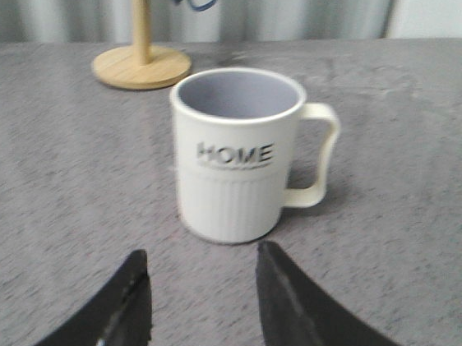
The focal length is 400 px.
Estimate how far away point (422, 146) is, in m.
0.389
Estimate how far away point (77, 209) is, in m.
0.312
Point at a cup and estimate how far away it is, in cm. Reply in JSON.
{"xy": [221, 196], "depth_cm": 25.8}
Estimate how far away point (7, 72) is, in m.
0.547
